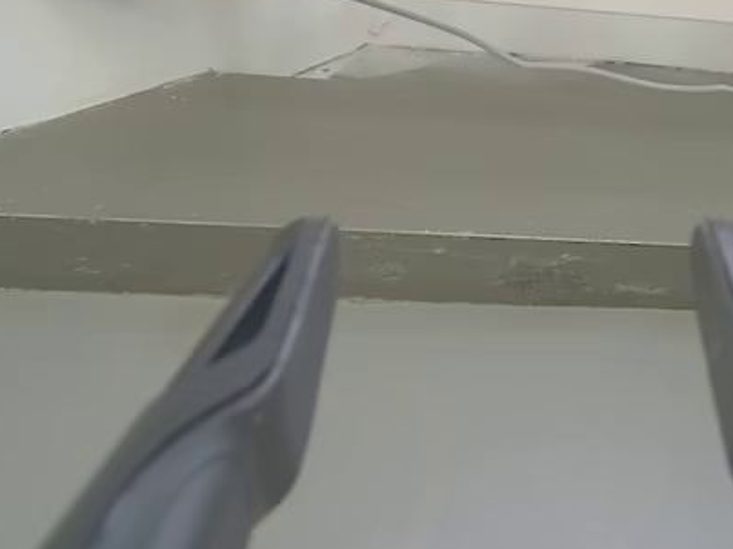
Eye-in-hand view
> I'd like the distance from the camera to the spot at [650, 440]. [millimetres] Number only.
657
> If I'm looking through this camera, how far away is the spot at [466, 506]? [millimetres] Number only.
614
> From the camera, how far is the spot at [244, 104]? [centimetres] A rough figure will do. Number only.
84
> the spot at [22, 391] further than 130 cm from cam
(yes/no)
No.
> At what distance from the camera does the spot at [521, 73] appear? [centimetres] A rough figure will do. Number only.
92
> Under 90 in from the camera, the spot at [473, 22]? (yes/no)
Yes.
